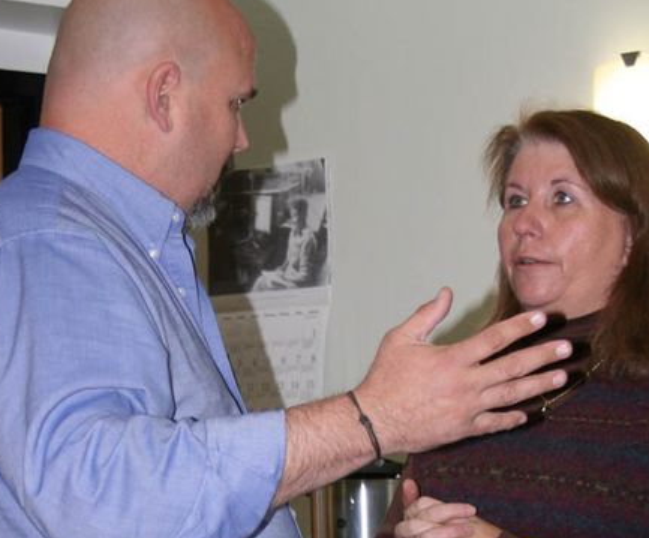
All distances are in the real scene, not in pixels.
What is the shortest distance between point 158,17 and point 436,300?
0.48m

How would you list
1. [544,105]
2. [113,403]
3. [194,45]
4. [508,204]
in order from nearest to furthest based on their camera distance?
[113,403] < [194,45] < [508,204] < [544,105]

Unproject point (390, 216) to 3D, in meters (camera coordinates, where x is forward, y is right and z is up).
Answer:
(3.04, 0.14, 0.11)

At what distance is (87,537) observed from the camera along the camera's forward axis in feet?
4.03

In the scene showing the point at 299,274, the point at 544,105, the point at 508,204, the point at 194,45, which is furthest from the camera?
the point at 299,274

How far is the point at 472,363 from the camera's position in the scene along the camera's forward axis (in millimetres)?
1278

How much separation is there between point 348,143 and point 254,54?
1.50 metres

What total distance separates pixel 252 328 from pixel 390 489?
2.36 ft

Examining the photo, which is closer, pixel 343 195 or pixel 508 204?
pixel 508 204

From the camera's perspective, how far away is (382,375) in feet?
4.23

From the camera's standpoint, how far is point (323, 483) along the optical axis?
1.30m

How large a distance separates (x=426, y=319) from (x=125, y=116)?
43 centimetres

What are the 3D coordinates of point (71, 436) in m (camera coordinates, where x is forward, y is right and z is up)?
(1.22, -0.22, -0.15)

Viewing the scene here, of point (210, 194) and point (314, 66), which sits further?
point (314, 66)

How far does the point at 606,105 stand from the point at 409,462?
817 millimetres

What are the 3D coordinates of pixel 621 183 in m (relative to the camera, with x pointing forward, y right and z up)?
(1.90, 0.41, 0.12)

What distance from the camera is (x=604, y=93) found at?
7.97 ft

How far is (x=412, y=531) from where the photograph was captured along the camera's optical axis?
1.75 metres

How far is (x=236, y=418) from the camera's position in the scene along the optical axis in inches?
49.9

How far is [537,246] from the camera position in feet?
6.22

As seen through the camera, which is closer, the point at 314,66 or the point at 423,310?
the point at 423,310

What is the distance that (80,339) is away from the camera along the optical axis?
1264 millimetres

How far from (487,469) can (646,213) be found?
419 millimetres
